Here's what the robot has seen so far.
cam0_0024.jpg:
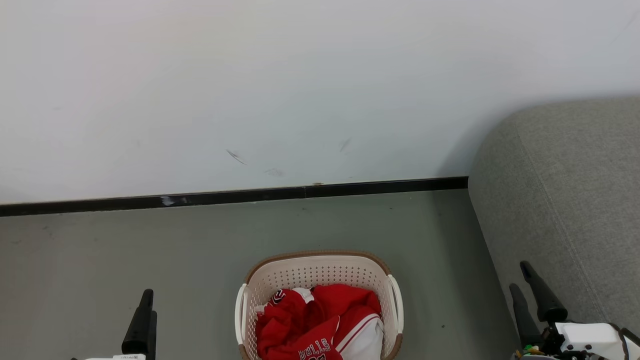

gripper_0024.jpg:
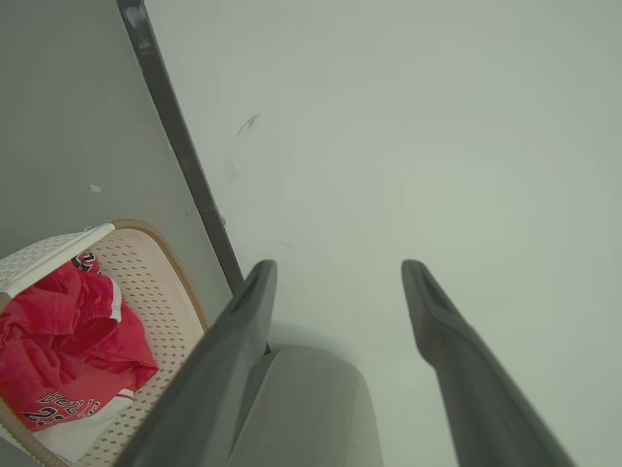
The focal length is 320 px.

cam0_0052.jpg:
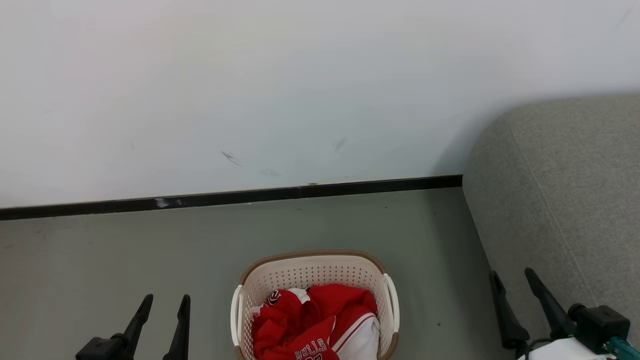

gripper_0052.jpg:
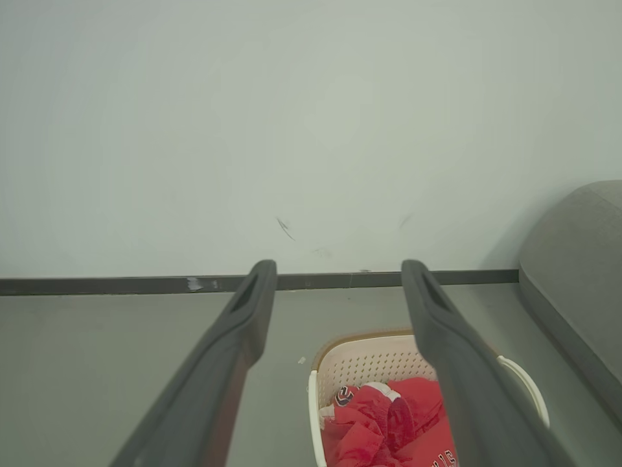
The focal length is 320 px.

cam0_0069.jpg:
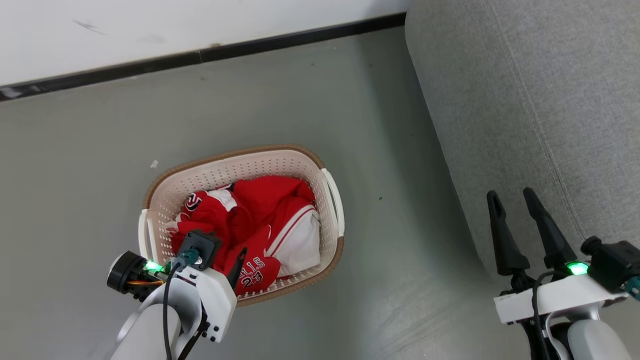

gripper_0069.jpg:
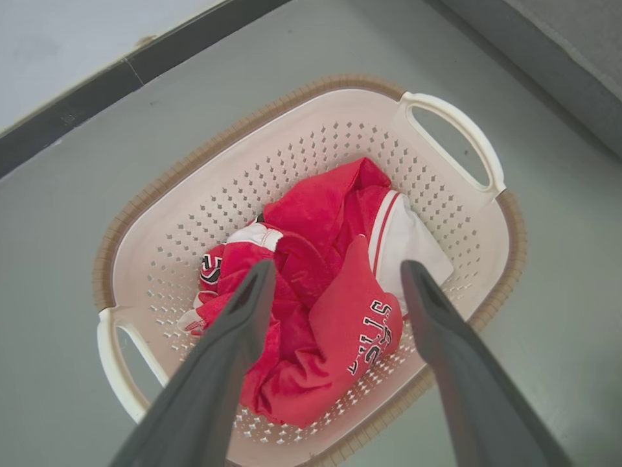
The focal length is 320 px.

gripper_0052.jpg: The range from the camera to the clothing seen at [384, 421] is 43.2 centimetres.
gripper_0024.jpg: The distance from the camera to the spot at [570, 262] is 52.2 centimetres.
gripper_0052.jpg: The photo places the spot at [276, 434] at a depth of 48.3 centimetres.
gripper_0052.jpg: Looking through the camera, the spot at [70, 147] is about 52.8 centimetres away.
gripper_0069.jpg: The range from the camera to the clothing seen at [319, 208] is 32.6 centimetres.
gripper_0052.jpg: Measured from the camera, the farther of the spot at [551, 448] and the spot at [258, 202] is the spot at [258, 202].
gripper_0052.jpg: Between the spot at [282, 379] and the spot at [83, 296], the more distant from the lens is the spot at [83, 296].
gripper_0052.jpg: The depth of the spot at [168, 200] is 59.4 centimetres.
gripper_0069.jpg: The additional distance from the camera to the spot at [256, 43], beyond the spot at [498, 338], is 12.5 centimetres.
